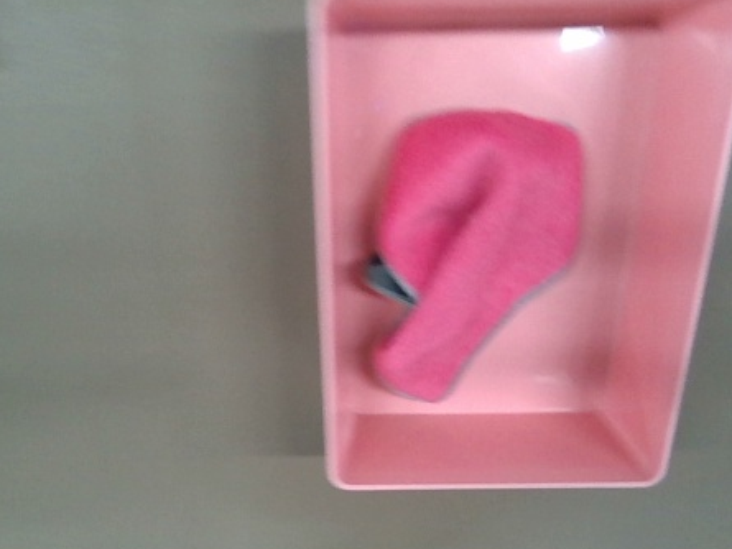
**What's the range from the camera to the bin (millimetres)? Tell me briefly.**
Roughly 489 millimetres from the viewpoint.

**How far away does the cloth sit from the point where this was shot (millimetres)? Tell me briefly.**
450 millimetres, roughly.

**width of the cloth (millimetres)? Tell me briefly.**
Somewhere near 147 millimetres.

**For the log: distance between the bin at (487, 457) and the cloth at (472, 240) (millimetres)? Tell me briefly.**
About 165 millimetres, straight-line.

